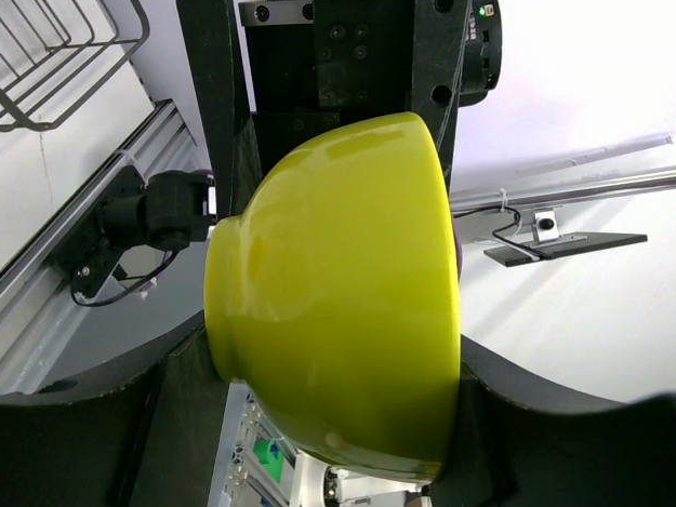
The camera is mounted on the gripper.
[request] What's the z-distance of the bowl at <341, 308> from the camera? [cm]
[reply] 9.0
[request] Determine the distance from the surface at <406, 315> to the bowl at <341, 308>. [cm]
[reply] 1.4
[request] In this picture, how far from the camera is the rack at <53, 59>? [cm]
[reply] 49.2
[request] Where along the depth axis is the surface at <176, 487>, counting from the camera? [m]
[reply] 0.093
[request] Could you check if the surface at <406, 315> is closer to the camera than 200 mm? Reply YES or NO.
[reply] YES.
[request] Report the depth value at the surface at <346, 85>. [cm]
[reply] 17.7
